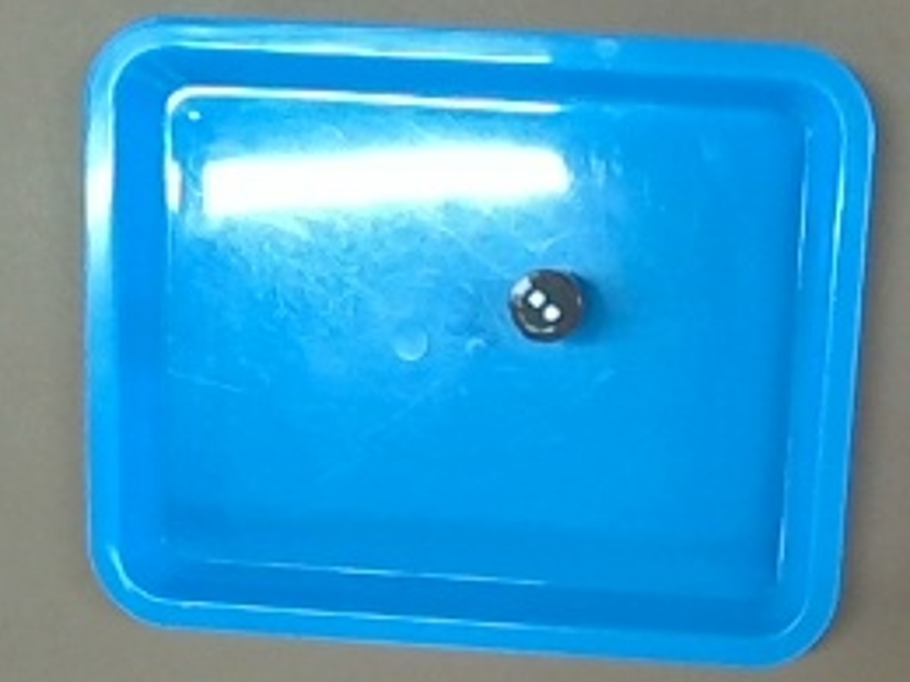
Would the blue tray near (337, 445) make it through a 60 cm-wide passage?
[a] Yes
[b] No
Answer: a
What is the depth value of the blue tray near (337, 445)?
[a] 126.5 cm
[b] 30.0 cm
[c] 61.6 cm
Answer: c
